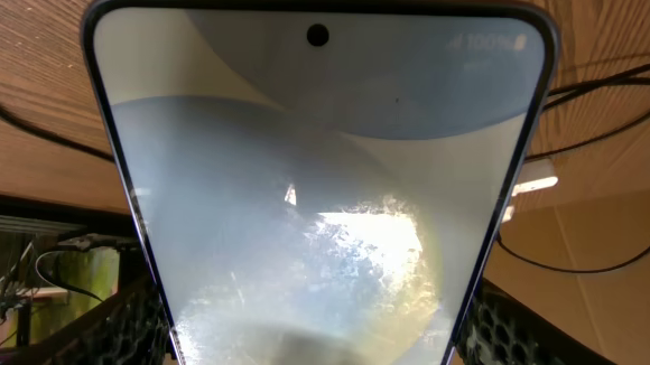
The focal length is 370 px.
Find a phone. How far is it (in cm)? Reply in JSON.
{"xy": [322, 114], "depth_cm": 6.6}
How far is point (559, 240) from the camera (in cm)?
75.8
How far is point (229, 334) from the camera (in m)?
0.097
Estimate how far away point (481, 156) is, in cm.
6.9
